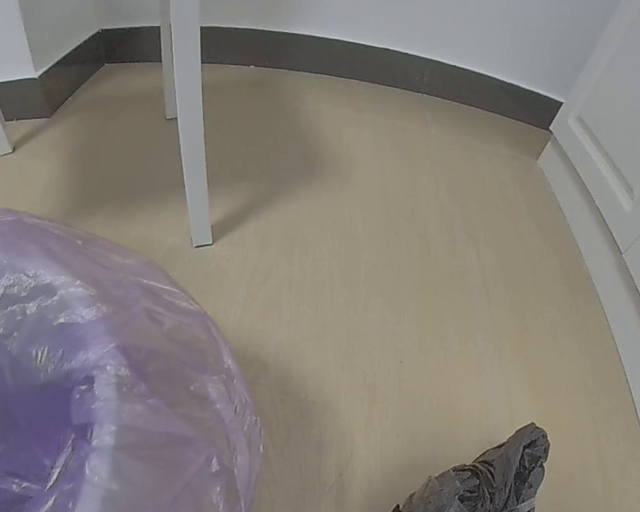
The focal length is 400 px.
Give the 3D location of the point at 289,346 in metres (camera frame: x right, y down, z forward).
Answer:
(-0.035, 0.103, 0.452)

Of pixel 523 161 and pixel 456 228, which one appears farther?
pixel 523 161

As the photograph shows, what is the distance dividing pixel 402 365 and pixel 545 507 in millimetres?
240

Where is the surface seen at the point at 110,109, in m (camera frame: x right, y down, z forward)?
(-0.424, -0.323, 0.796)

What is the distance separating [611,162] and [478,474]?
2.079ft

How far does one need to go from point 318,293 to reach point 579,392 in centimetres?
38.7

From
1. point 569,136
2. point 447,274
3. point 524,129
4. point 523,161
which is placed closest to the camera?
point 447,274

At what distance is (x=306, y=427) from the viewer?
0.39m

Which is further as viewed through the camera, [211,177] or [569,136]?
[569,136]

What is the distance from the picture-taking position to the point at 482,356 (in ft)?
1.58

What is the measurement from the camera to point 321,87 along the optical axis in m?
0.95

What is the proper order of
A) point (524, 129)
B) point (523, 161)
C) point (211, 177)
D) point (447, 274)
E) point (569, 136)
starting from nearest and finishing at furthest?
point (447, 274)
point (211, 177)
point (569, 136)
point (523, 161)
point (524, 129)

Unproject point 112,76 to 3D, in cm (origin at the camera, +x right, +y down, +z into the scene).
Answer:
(-48.7, -45.7, 91.3)

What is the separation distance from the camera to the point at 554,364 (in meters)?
0.49

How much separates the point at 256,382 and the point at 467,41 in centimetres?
93.1

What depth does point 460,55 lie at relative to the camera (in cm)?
95.1

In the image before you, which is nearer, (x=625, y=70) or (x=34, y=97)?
(x=625, y=70)

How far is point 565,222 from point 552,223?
44mm

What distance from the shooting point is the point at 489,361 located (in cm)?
47.8

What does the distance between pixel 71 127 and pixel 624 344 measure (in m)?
1.06

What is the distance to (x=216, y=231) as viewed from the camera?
57.0 centimetres

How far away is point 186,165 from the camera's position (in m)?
0.46

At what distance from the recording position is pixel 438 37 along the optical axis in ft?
3.04
